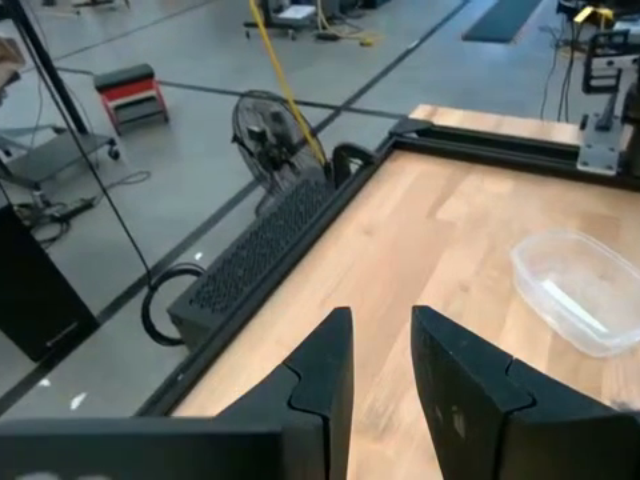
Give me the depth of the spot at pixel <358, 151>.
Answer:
about 68.9 cm
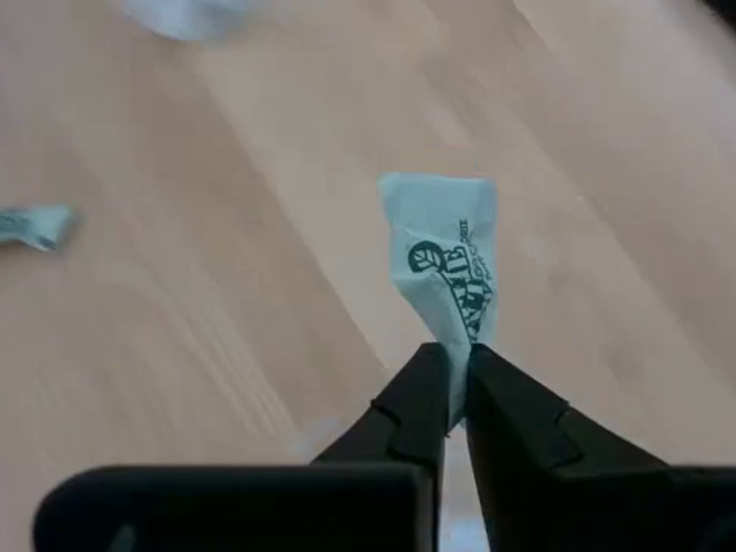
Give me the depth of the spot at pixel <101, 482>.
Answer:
about 3.6 cm
